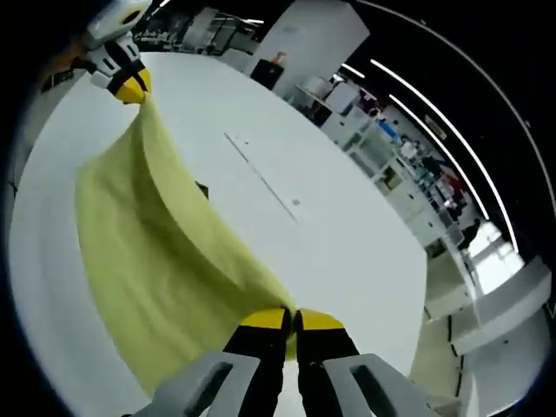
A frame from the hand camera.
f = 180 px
Query: I'd like the distance from the camera to pixel 340,99. In feet, please. Round it.
Result: 6 feet
Query: Does the camera see pixel 287,162 from a shorter distance than pixel 437,259? Write 1 for yes and 0 for no.
Result: 1
Query: Camera-to-pixel 425,304 range? In feet, please. Round it.
Result: 6 feet
Query: When you look at this photo, can you tell me which of the two, pixel 214,328 or pixel 250,120, is positioned farther away from the camera that took it?
Result: pixel 250,120
Query: Find the depth of pixel 296,108. In feet, please. Round it.
Result: 8 feet
